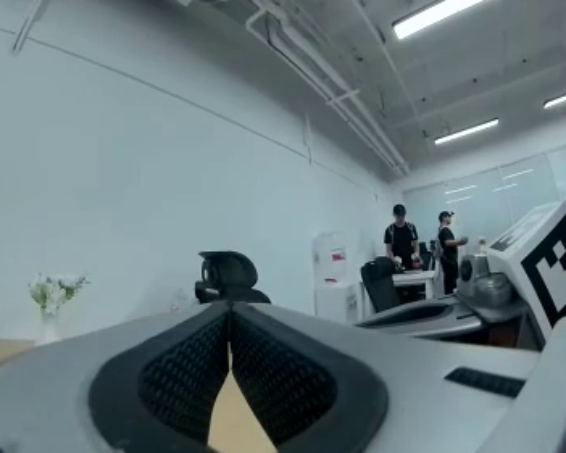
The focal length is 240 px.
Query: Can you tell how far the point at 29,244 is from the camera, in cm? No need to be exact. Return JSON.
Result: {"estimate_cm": 65}
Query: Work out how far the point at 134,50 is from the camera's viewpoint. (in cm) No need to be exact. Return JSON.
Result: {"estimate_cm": 106}
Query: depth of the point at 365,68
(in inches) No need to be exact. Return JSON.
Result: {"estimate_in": 131}
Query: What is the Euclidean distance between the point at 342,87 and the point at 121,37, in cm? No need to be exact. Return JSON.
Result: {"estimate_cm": 211}
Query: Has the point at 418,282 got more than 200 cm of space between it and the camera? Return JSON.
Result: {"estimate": true}
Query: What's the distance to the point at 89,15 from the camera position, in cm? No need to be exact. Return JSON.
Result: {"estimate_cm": 80}
